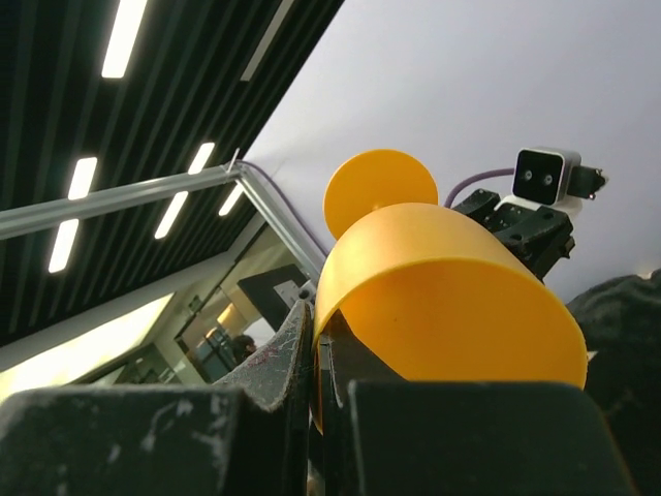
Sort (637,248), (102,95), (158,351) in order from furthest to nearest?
(158,351) → (102,95) → (637,248)

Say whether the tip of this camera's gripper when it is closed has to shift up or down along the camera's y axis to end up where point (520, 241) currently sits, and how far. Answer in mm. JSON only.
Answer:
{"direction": "up", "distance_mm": 27}

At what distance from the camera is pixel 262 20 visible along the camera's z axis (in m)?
2.279

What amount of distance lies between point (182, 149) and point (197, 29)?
2.929 feet

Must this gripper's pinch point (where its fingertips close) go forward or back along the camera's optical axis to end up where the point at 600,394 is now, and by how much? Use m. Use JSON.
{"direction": "forward", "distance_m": 0.376}

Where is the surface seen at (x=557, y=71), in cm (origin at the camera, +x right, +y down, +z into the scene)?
(33.3, -26.3, 58.7)

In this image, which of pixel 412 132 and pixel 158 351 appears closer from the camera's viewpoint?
pixel 412 132

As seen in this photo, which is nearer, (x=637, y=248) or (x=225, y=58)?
(x=637, y=248)

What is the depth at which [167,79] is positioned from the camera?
7.023ft

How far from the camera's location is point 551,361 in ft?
0.408

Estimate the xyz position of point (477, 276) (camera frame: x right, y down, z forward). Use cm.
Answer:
(5.7, 1.0, 15.6)

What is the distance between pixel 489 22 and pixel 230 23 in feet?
6.269

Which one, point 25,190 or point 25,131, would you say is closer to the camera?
point 25,131

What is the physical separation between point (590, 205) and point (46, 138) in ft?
7.185

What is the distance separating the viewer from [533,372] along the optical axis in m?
0.131

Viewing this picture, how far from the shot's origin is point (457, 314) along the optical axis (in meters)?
0.162

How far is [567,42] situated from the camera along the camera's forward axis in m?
0.570

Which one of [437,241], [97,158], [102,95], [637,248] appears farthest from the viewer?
[97,158]

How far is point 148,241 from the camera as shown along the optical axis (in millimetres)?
3428

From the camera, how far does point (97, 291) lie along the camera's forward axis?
3533 mm

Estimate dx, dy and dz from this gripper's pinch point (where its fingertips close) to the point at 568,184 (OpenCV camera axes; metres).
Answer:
(0.185, -0.071, 0.156)

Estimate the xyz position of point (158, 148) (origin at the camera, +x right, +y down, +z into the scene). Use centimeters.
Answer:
(-108.7, -65.1, 254.7)

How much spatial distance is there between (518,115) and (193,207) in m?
3.261

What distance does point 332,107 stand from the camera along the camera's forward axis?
81.4cm

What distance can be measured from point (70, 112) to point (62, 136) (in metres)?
0.150

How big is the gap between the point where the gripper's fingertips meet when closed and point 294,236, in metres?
0.798

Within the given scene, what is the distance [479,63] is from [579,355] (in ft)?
2.115
